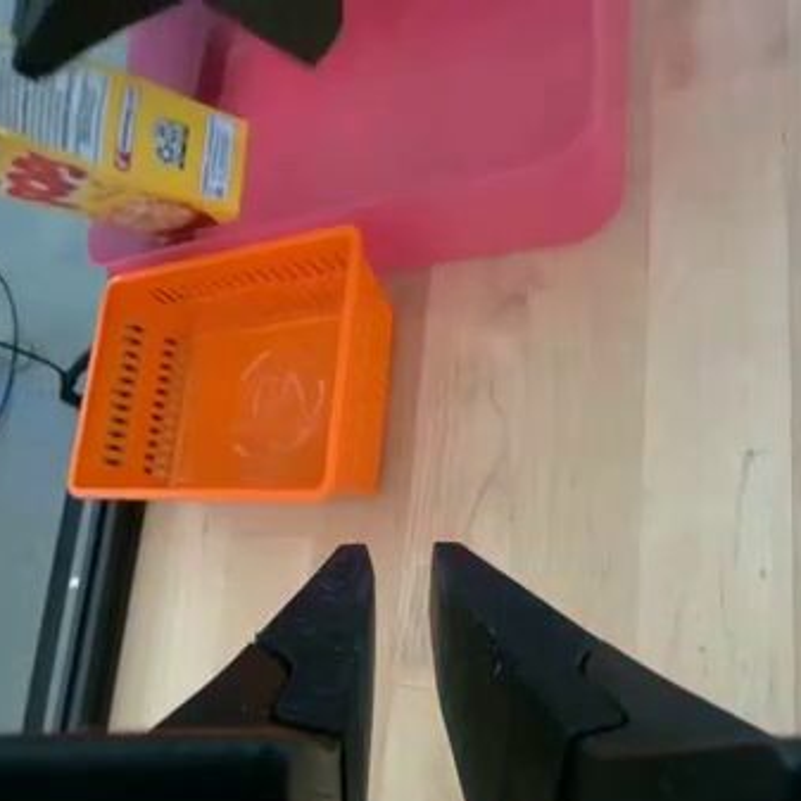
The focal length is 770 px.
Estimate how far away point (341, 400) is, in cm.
29.6
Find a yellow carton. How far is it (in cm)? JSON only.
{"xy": [91, 143], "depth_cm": 30.5}
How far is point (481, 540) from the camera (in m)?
0.30
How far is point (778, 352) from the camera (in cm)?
26.1
